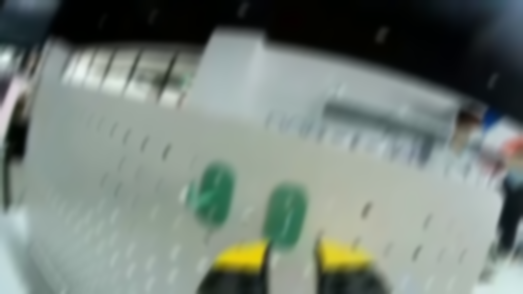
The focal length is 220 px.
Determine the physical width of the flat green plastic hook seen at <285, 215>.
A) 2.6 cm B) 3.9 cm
A) 2.6 cm
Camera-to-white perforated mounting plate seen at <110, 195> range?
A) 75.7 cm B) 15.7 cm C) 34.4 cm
B) 15.7 cm
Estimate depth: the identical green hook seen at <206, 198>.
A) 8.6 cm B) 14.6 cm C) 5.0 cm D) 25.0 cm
B) 14.6 cm
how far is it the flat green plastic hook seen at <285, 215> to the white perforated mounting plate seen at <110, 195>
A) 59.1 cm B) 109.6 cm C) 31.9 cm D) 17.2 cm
D) 17.2 cm
